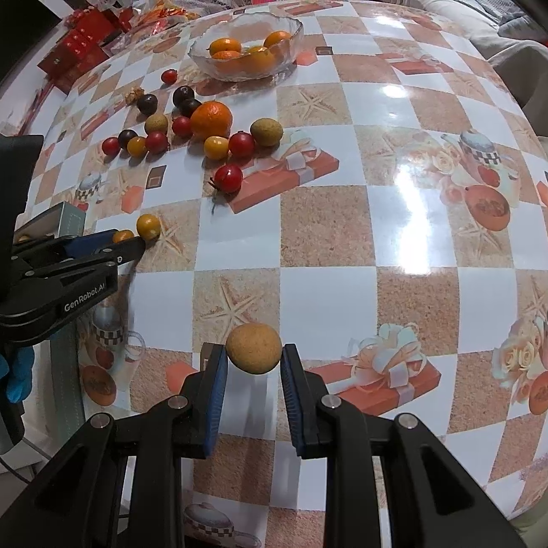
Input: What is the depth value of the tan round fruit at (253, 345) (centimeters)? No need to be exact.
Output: 11 cm
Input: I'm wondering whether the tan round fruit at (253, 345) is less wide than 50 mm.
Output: yep
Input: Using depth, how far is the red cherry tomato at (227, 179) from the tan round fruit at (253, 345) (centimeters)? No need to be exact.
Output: 13 cm
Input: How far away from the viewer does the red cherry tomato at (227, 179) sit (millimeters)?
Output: 184 mm
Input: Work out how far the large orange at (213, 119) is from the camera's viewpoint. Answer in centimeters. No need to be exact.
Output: 19 cm
